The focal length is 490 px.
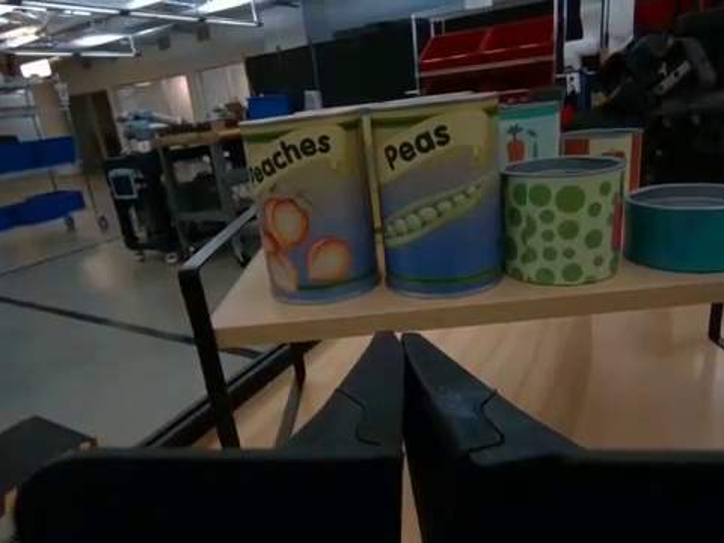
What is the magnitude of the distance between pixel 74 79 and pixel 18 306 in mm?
2539

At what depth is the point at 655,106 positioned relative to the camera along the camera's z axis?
19.71 inches

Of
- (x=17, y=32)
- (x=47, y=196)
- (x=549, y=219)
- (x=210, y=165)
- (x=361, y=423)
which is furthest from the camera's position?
(x=47, y=196)

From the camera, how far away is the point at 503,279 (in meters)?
0.272

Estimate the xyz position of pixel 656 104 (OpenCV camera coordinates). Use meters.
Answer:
(0.305, -0.172, 0.501)

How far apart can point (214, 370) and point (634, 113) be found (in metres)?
0.492

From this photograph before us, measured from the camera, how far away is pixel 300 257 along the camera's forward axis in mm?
260

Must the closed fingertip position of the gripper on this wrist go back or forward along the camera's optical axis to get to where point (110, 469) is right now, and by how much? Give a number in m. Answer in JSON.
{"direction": "back", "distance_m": 0.075}

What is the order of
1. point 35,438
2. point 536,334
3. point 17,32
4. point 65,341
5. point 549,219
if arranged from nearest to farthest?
point 549,219 → point 536,334 → point 35,438 → point 65,341 → point 17,32

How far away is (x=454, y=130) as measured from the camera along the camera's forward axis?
0.229 metres

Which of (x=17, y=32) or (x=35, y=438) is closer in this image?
(x=35, y=438)

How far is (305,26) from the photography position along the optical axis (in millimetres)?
4704

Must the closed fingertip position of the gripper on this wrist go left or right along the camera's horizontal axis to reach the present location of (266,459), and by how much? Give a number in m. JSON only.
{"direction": "left", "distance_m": 0.017}

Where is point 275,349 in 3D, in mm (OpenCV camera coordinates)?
(-89, 80, 502)

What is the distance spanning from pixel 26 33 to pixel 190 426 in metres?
5.473

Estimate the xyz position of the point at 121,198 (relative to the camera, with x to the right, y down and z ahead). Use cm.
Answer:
(-206.8, -62.8, 419.0)

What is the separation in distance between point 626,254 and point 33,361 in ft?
10.155

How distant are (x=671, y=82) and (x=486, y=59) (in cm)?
424.5

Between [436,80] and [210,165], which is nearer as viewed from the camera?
[210,165]

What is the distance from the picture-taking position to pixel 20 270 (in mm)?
4507

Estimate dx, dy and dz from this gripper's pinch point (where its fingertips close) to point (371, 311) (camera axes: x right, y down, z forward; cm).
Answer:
(-0.5, 0.1, 14.5)

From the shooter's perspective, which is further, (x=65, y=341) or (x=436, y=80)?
(x=436, y=80)

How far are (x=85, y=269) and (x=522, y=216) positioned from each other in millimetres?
4801

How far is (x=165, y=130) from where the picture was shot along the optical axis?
3871mm

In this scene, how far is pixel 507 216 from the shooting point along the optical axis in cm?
26.2

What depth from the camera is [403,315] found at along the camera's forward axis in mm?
250

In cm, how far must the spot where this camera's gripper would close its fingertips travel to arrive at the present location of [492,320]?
15.0
